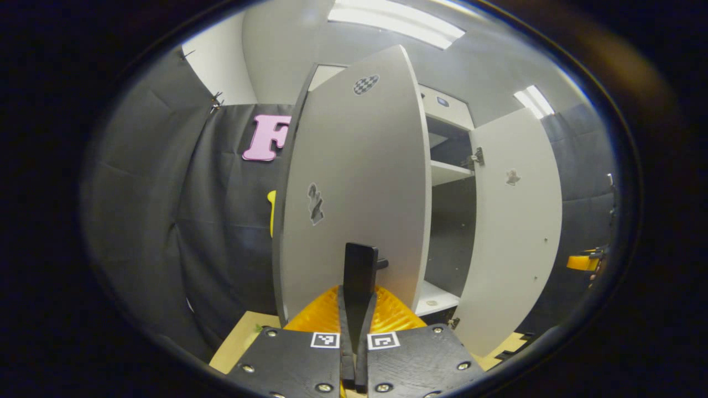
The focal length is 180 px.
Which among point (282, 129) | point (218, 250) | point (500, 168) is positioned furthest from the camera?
point (282, 129)

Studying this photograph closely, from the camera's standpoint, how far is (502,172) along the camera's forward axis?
0.272 m

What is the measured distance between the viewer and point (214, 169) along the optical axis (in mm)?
656

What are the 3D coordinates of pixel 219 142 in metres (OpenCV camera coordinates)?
(-0.682, -0.348, 0.676)

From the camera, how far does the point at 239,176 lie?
70.9cm

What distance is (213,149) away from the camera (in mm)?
657

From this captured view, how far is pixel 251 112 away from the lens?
0.777 metres

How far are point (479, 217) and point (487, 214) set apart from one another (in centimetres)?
2.7

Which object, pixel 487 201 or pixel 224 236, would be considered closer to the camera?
pixel 487 201

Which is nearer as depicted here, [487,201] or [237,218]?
[487,201]

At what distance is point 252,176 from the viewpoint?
73.6 centimetres

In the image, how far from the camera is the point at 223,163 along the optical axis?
2.230 feet

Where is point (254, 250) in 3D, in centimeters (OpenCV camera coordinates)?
(-43.7, 24.5, 68.3)

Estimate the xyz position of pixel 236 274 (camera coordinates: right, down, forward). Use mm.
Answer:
(-534, 380, 626)

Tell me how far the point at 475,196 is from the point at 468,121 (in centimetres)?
21.8

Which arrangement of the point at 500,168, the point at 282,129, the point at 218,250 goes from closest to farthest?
the point at 500,168 → the point at 218,250 → the point at 282,129

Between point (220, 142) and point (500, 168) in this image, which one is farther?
point (220, 142)

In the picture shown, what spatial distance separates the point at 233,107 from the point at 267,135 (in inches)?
14.45

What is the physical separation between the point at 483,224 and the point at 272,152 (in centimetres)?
90.6

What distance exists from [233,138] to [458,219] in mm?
1047

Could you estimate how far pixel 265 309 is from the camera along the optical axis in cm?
63.6

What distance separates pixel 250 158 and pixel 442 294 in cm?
99.1

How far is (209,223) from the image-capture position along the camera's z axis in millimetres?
613
